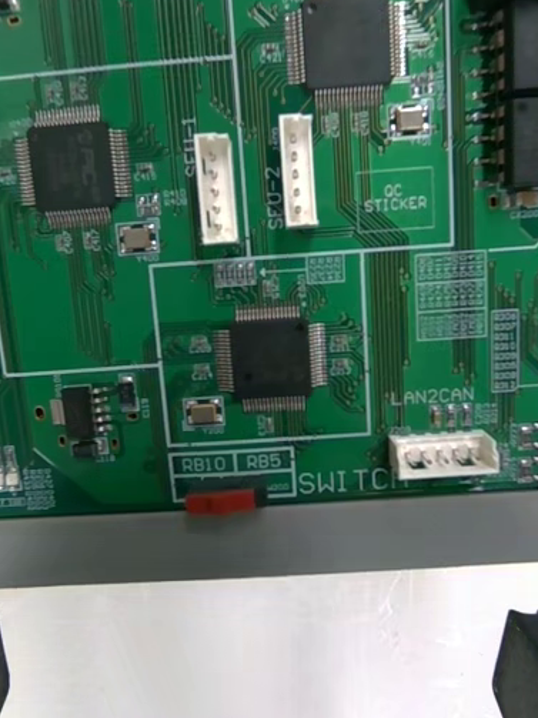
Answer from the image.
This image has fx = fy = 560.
[INFO] the board at (267, 210) depth: 6.8 cm
[INFO] depth reading for pixel (86, 411): 7.3 cm
[INFO] camera depth of pixel (240, 142): 6.7 cm
[INFO] camera-nearest of pixel (93, 613) and pixel (190, 343): Pixel (190, 343)
[INFO] measured depth of pixel (465, 309): 7.0 cm
